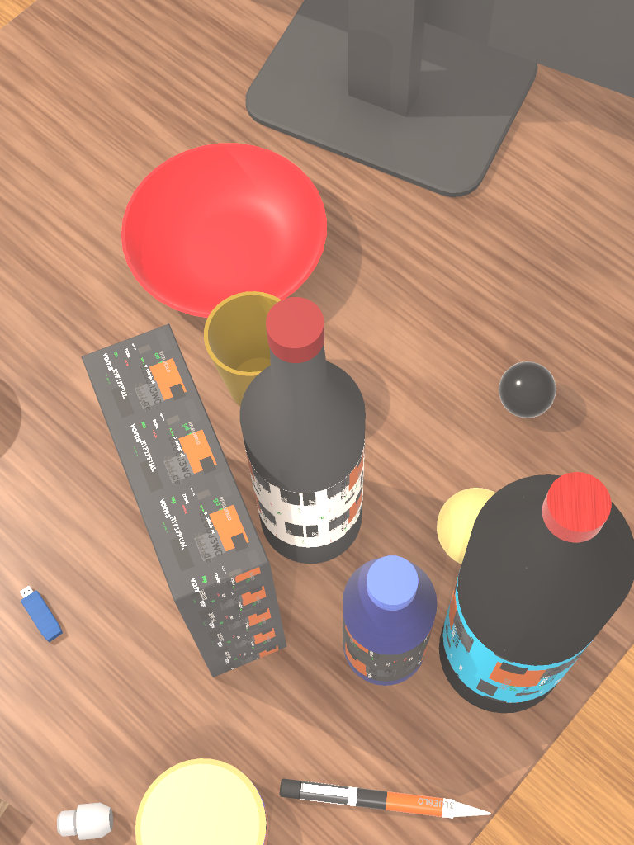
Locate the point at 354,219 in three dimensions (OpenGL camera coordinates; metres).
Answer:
(0.031, 0.169, -0.994)

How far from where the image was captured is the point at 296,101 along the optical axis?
103.1cm

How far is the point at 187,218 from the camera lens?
992 mm

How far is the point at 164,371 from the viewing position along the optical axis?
71.0 centimetres

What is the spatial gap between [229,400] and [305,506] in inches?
7.62

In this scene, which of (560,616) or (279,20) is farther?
(279,20)

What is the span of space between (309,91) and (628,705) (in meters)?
1.080

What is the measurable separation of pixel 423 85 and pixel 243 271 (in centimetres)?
23.6

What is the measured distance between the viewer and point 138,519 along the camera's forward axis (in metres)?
0.892

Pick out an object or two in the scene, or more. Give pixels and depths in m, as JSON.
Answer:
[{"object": "plug", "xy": [40, 614], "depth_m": 0.857}, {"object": "bowl", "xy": [223, 227], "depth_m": 0.989}]

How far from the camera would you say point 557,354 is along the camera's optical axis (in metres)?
0.939

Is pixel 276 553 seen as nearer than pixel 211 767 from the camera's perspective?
No

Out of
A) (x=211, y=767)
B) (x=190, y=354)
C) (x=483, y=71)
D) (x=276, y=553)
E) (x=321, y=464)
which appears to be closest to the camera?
(x=321, y=464)

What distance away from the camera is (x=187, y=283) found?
0.968m

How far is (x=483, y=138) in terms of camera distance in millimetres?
1011

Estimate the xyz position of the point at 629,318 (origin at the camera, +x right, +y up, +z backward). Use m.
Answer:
(0.249, 0.083, -0.950)

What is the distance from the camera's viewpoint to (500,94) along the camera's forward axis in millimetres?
1029

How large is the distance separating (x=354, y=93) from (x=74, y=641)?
20.26 inches
